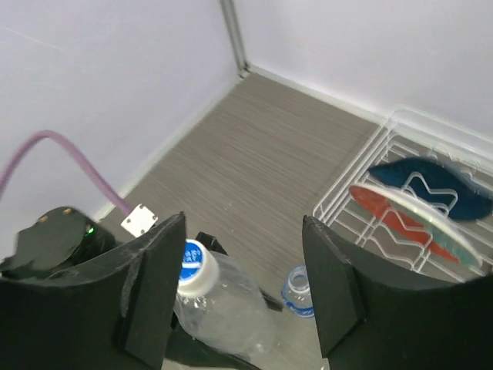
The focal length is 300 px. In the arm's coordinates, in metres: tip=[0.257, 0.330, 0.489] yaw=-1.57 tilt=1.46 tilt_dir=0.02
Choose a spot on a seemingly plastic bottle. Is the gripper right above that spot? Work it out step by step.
Seemingly plastic bottle: pixel (219, 304)
Spot straight below the gripper: (298, 337)
Gap right in the picture ≈ -0.031 m
Gap up in the picture ≈ -0.024 m, after correcting for the viewing angle (in raw pixels, the point is above the landing spot)
Picture right, in the arm's axes = (cos(yaw), sin(yaw)) = (cos(-1.57), sin(-1.57)) = (0.001, -1.000)
Picture up, in the arm's axes = (-sin(yaw), cos(yaw)) = (1.000, 0.001)
Move = gap right · picture right + gap up · picture up = -0.031 · (0.001, -1.000) + (-0.024) · (1.000, 0.001) = (-0.024, 0.031) m
New position = tip + move = (0.257, 0.330) + (-0.024, 0.031) = (0.233, 0.361) m
Distance to move = √((-0.024)² + 0.031²) = 0.039 m
Lined up (within 0.02 m)? 0.039 ≥ 0.02, so no
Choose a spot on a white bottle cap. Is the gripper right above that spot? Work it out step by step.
White bottle cap: pixel (199, 275)
Spot straight below the gripper: (298, 337)
Gap right in the picture ≈ -0.033 m
Gap up in the picture ≈ -0.015 m, after correcting for the viewing angle (in raw pixels, the point is above the landing spot)
Picture right, in the arm's axes = (cos(yaw), sin(yaw)) = (cos(-1.57), sin(-1.57)) = (0.001, -1.000)
Picture up, in the arm's axes = (-sin(yaw), cos(yaw)) = (1.000, 0.001)
Move = gap right · picture right + gap up · picture up = -0.033 · (0.001, -1.000) + (-0.015) · (1.000, 0.001) = (-0.015, 0.033) m
New position = tip + move = (0.257, 0.330) + (-0.015, 0.033) = (0.242, 0.363) m
Distance to move = √((-0.015)² + 0.033²) = 0.036 m
Lined up (within 0.02 m)? 0.036 ≥ 0.02, so no
